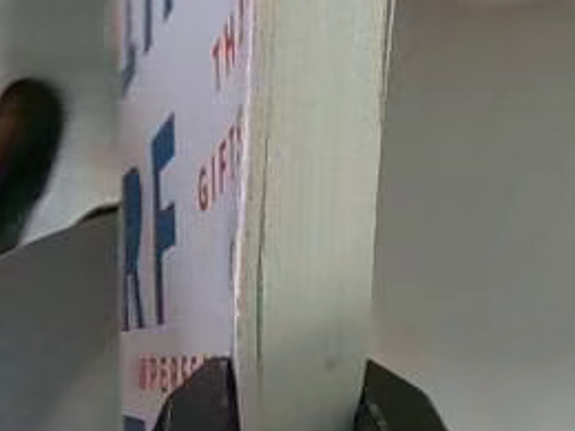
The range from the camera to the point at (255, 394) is 88 mm.
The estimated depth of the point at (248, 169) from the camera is 92 mm.
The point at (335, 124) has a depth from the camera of 93 mm.
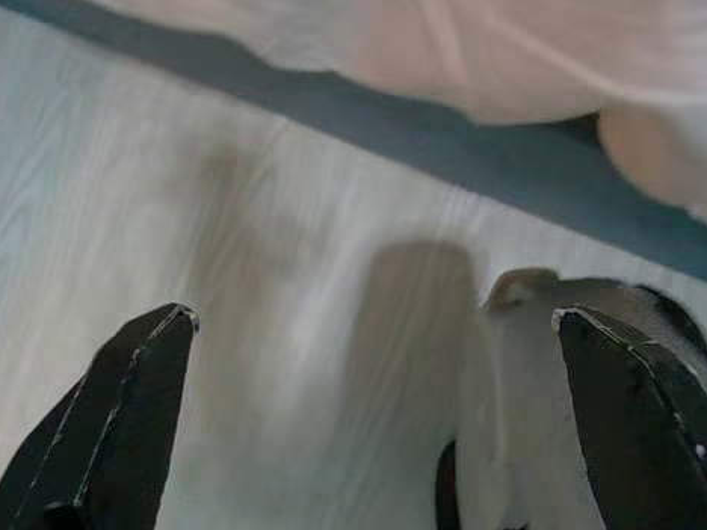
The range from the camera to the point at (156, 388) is 88 mm.
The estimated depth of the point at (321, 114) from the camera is 501 mm.
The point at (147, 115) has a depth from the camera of 537 mm.
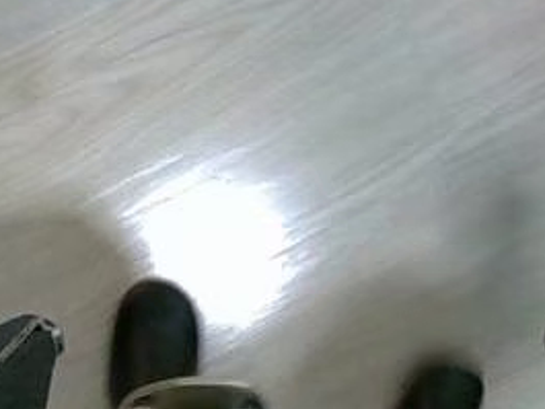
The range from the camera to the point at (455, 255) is 681 mm.
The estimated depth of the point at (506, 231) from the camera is 685 mm.
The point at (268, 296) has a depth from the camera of 647 mm.
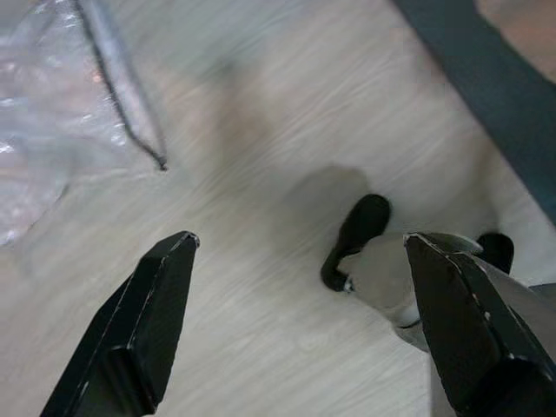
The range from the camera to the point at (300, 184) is 632 mm.
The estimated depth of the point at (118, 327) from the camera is 68 mm.
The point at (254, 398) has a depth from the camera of 697 mm.
